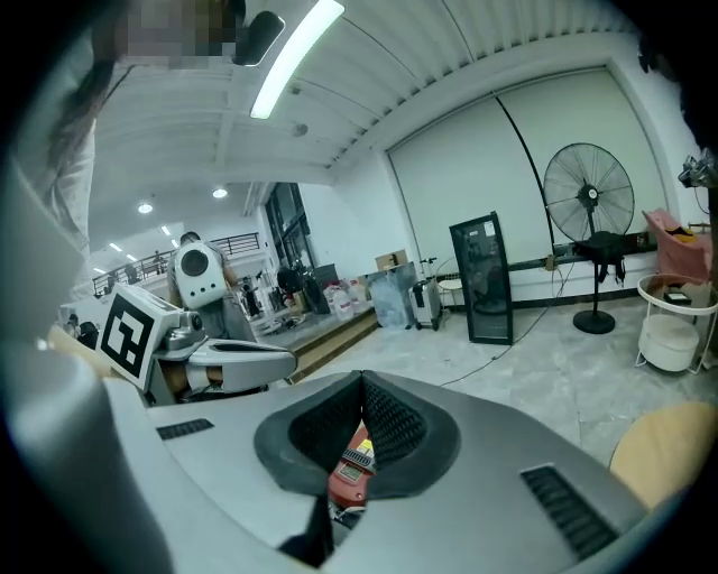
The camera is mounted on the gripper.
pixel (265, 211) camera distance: 21 ft
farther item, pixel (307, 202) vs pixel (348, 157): pixel (307, 202)
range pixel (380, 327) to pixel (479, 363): 5 ft
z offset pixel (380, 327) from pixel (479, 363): 5 ft
